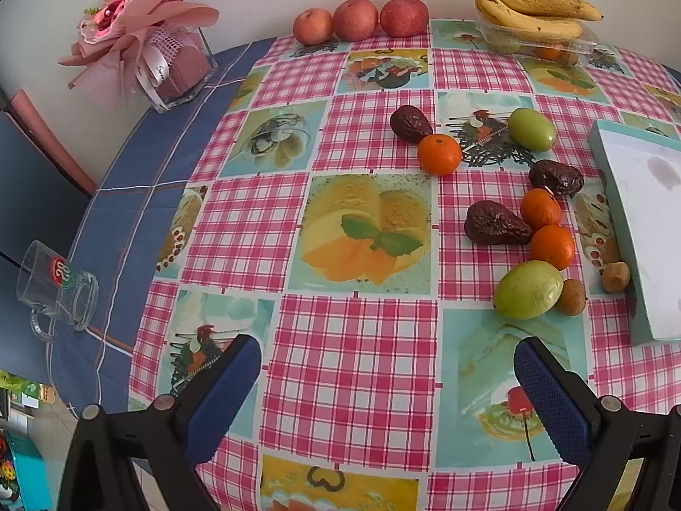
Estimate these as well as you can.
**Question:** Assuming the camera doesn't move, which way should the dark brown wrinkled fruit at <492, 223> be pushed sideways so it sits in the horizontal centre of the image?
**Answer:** left

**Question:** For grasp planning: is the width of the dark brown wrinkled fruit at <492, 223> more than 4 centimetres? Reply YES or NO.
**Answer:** NO

